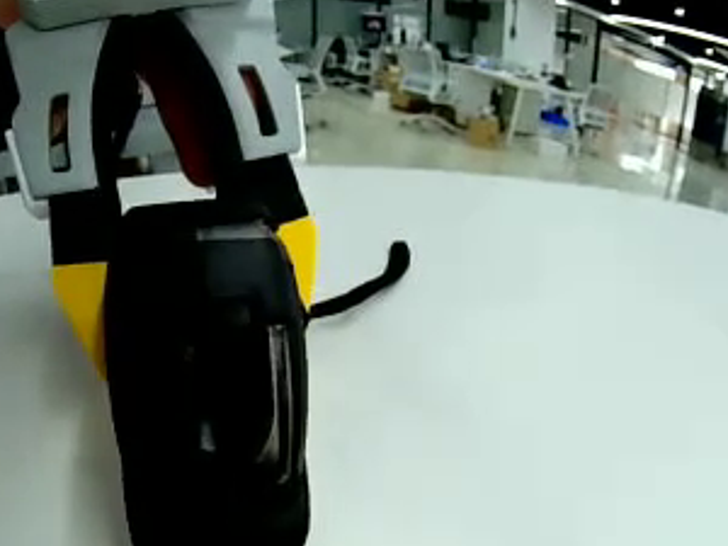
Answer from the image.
1. Estimate the true distance between pixel (52, 132) and pixel (605, 98).
They're about 226.8 inches apart.
2. Estimate the true distance between pixel (624, 321) and pixel (49, 515).
They're about 12.3 inches apart.
3. Estimate the true distance between pixel (542, 287) and pixel (319, 44).
They're about 217.2 inches apart.
